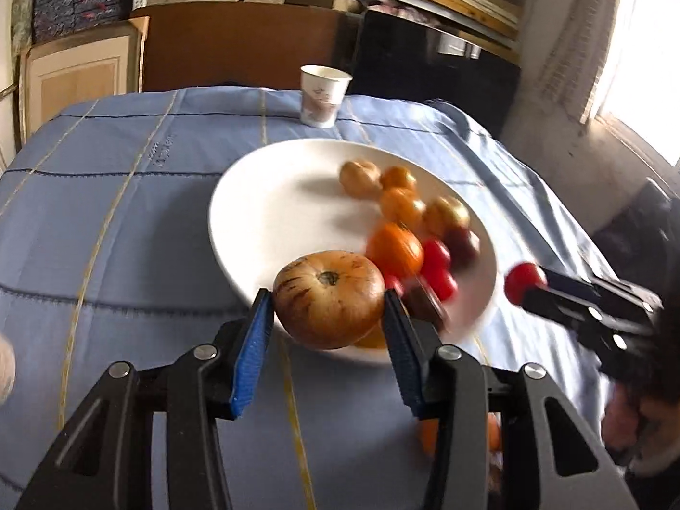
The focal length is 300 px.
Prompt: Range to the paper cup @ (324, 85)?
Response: approximately 38.7 centimeters

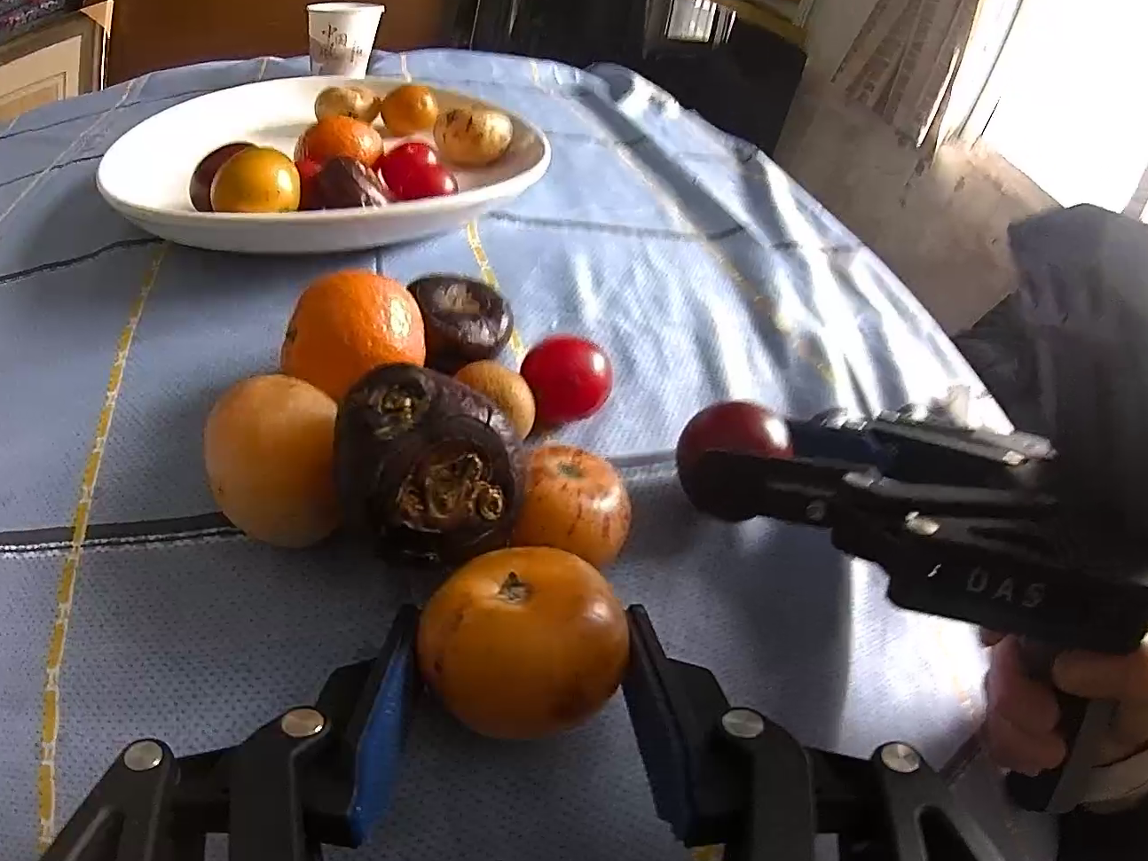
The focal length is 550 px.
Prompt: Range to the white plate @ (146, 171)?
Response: approximately 21.8 centimeters

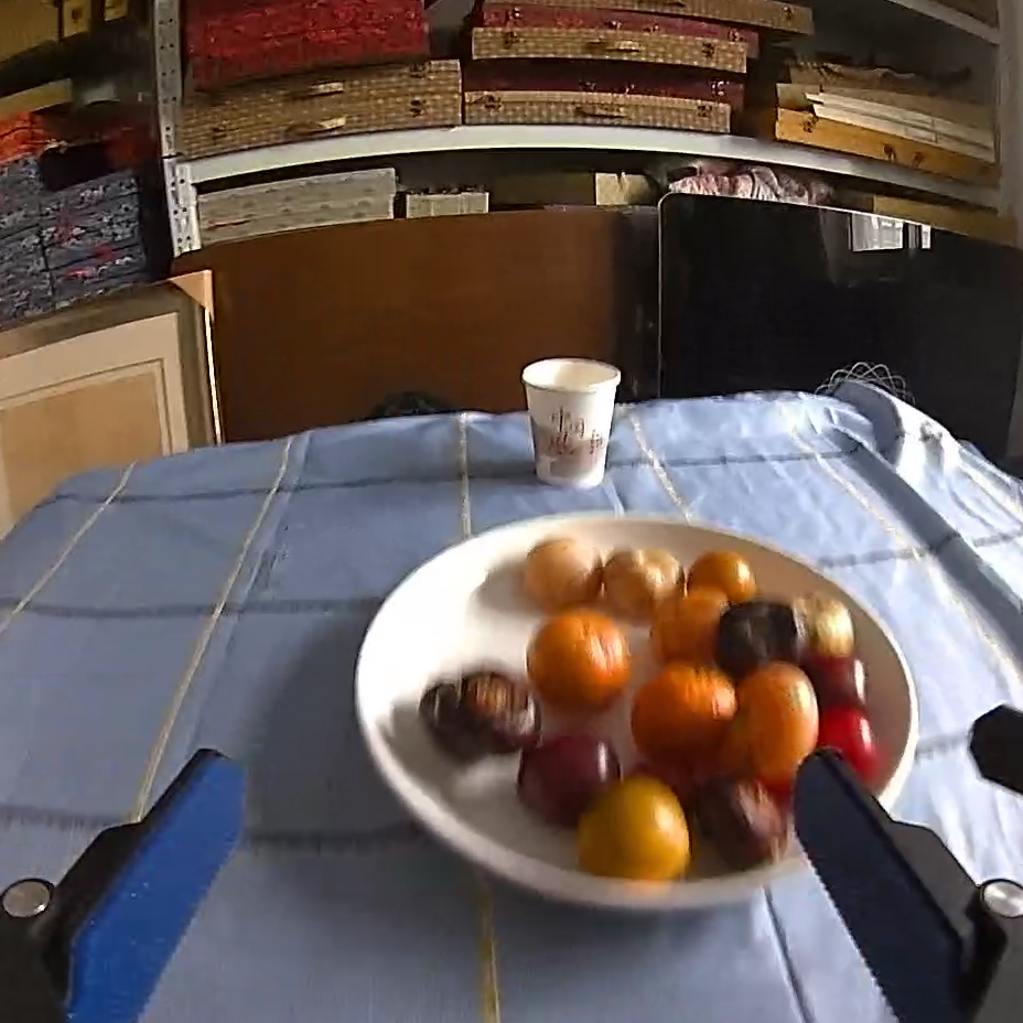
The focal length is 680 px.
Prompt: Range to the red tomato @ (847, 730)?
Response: approximately 24.6 centimeters

